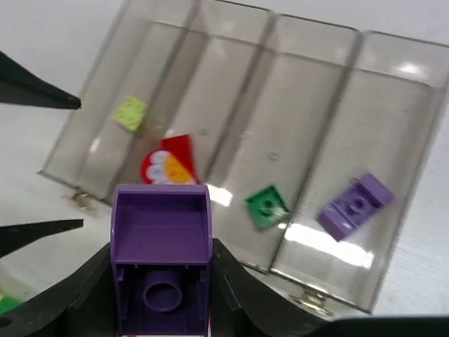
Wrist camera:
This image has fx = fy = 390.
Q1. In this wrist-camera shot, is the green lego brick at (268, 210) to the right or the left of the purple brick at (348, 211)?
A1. left

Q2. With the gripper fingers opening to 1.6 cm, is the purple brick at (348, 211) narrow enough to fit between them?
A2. no

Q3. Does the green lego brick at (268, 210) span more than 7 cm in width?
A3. no

